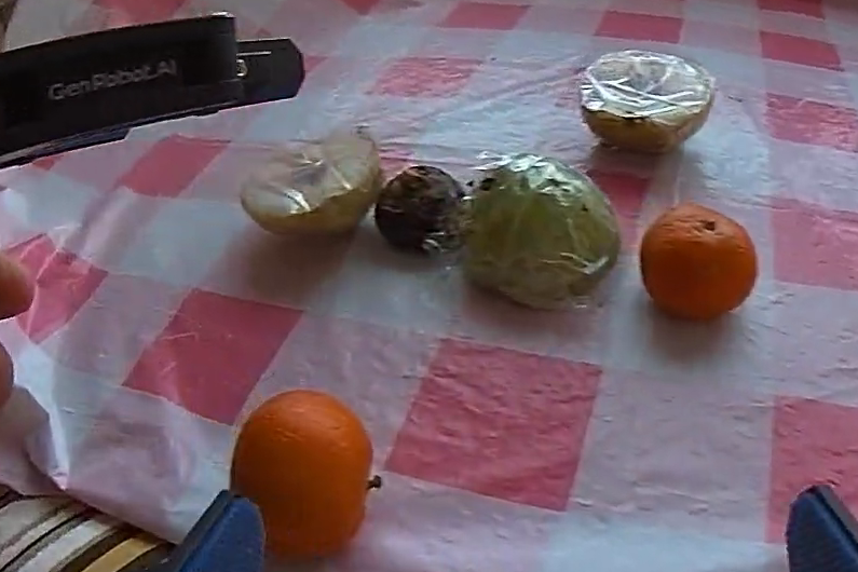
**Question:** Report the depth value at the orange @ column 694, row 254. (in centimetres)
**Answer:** Depth: 21 cm.

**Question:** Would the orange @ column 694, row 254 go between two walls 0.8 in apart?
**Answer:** No.

